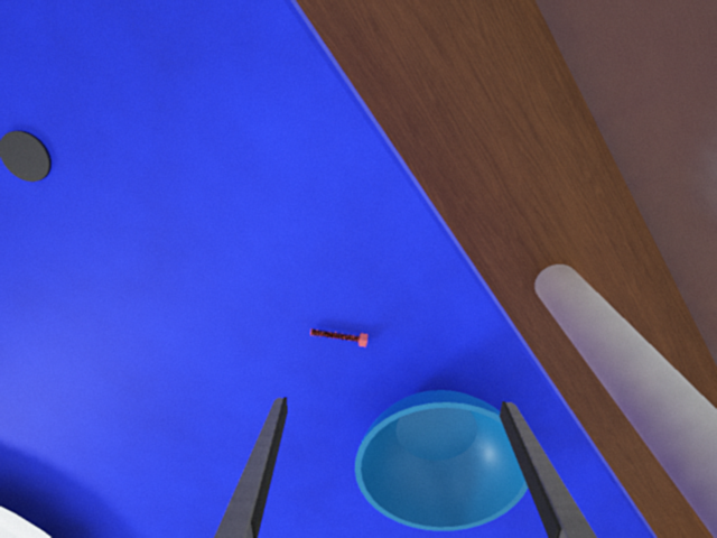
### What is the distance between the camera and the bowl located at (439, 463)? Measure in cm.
24.0cm

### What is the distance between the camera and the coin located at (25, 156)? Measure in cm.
18.5cm

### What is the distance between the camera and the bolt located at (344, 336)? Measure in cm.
21.0cm

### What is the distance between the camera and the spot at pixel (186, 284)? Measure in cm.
20.8cm

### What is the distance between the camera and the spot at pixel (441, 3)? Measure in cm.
71.7cm

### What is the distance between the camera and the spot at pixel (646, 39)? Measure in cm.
49.8cm

